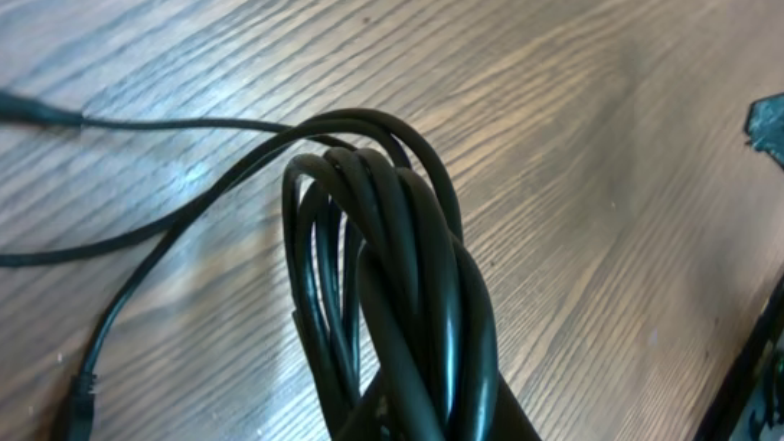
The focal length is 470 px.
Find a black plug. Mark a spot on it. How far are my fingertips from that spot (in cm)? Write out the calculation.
Where the fingertips would meet: pixel (446, 371), depth ≈ 9.5 cm
Black plug: pixel (72, 422), depth ≈ 18.0 cm
Ahead = object depth - fingertip depth = 18.0 - 9.5 = 8.5 cm
Right of the fingertips ≈ -14.6 cm
Down from the fingertips ≈ 5.1 cm
Straight-line distance = sqrt(ahead^2 + right^2 + down^2) = sqrt(8.5^2 + (-14.6)^2 + 5.1^2) = 17.6 cm
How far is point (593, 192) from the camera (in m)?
0.358
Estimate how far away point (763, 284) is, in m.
0.497
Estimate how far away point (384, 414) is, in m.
0.065
